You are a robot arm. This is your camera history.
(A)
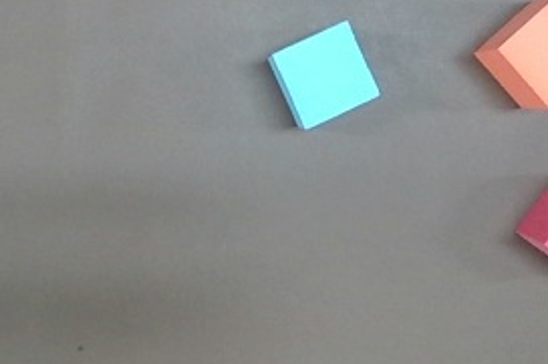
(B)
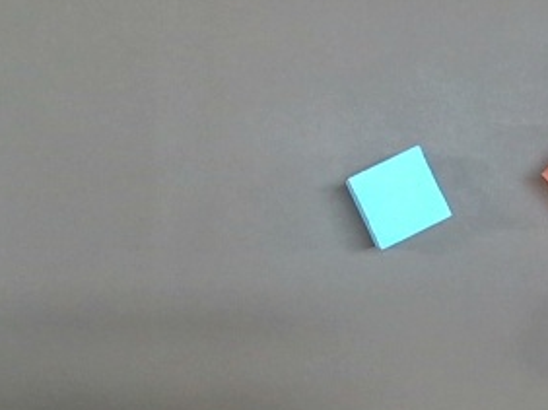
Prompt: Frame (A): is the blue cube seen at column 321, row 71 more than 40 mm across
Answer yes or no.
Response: Yes.

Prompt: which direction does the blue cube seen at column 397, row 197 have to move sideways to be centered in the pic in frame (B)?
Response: left

